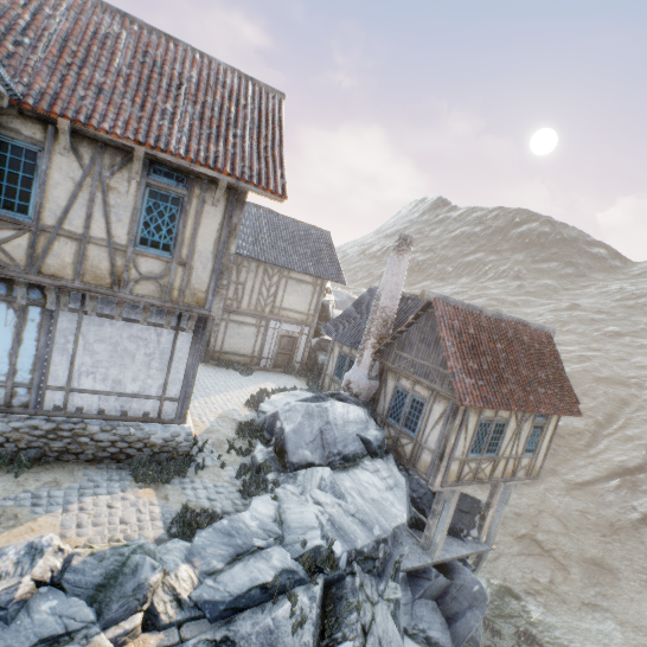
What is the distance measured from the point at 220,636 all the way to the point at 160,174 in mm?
8246

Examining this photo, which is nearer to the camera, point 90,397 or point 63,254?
point 63,254

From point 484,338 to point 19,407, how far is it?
13.5 meters

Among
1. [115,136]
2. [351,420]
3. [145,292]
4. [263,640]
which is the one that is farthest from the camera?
[351,420]

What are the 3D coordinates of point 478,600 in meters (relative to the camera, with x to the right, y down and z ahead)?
(5.81, 10.39, 13.57)

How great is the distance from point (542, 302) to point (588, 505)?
58.8 m

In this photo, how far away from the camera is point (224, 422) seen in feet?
42.5

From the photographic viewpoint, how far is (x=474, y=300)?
79293mm

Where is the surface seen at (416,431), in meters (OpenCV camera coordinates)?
(3.27, 3.82, 13.00)

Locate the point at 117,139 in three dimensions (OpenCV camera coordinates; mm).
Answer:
(-3817, -3406, 7330)

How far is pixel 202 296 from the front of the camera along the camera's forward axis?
8796 millimetres

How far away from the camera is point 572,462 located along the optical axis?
107 ft

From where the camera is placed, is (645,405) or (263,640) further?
(645,405)

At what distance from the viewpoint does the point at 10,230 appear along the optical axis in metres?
7.21

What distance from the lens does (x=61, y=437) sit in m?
8.48

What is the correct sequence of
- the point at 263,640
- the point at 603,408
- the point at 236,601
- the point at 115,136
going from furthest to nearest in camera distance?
the point at 603,408, the point at 115,136, the point at 236,601, the point at 263,640

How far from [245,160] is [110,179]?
275 centimetres

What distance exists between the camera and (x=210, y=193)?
334 inches

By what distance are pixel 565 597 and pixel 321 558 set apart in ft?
76.1

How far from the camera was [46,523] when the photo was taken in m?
6.71

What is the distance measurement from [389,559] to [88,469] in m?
7.36

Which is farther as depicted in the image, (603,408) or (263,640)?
(603,408)

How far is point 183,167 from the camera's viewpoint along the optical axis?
8.06 m
